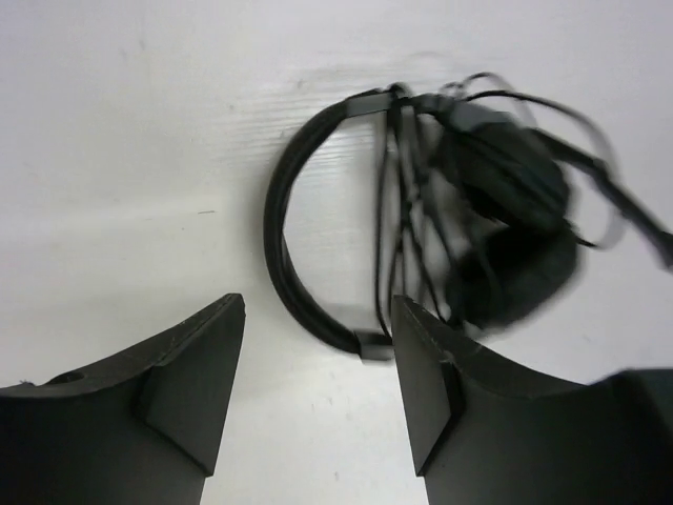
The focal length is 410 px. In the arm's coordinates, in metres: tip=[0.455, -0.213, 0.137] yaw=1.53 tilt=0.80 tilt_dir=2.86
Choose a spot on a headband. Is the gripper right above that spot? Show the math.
Headband: at (282, 242)
Spot straight below the gripper: (290, 267)
Gap right in the image: about -0.005 m
Gap up in the image: about 0.015 m
Image right, in the arm's axes = (cos(yaw), sin(yaw)) = (cos(1.53), sin(1.53)) = (0.041, 0.999)
Image up, in the arm's axes = (-sin(yaw), cos(yaw)) = (-0.999, 0.041)
Move = gap right * image right + gap up * image up = -0.005 * (0.041, 0.999) + 0.015 * (-0.999, 0.041) = (-0.015, -0.004) m
New position = tip + move = (0.455, -0.213) + (-0.015, -0.004) = (0.440, -0.217) m
Distance to move = sqrt((-0.015)^2 + (-0.004)^2) = 0.016 m
Lined up (within 0.02 m)? 0.016 < 0.02, so yes
